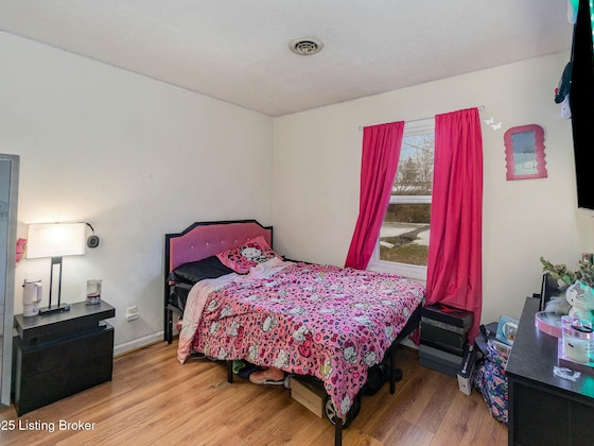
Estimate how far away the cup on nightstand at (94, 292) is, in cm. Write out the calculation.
Endpoints: (94, 279), (92, 304)
Real span ≈ 20.3 cm
Apparent span = √((94 − 92)² + (304 − 279)²) = 25 px
Focal length ≈ 290 px
Distance from the camera = focal length × real span / apparent span = 290 × 20.3 / 25 = 235.5 cm
